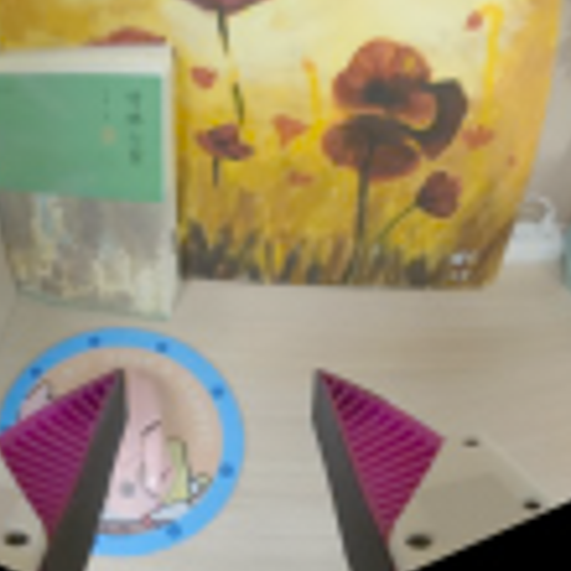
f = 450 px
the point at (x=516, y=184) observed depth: 39 cm
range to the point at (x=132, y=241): 37 cm
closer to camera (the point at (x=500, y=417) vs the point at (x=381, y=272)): the point at (x=500, y=417)
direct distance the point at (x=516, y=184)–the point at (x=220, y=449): 35 cm
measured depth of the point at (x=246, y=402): 39 cm
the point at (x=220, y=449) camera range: 36 cm
